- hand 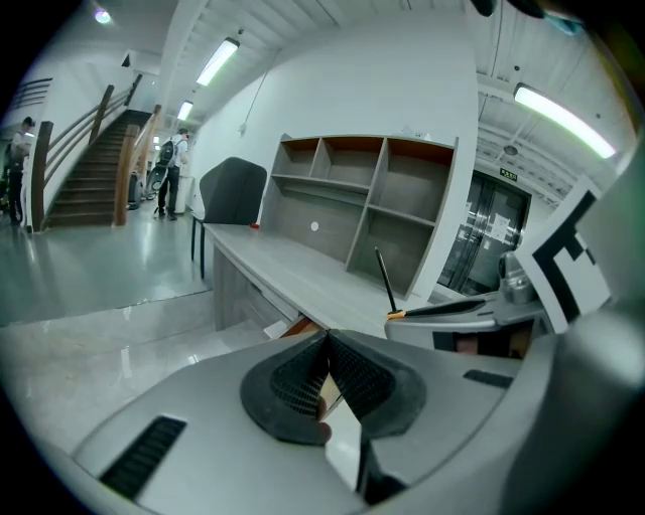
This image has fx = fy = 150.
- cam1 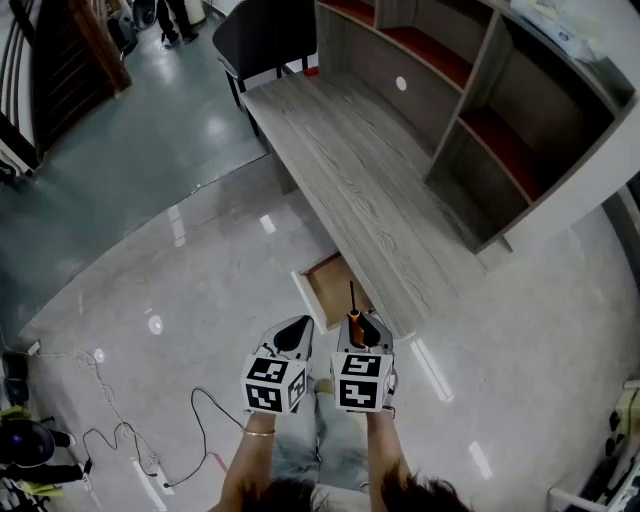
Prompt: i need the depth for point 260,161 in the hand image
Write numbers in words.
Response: One thousand sixty-nine millimetres

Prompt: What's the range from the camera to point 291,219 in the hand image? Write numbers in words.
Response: Nine hundred five millimetres

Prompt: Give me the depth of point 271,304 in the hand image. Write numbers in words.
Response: Eight hundred forty-one millimetres

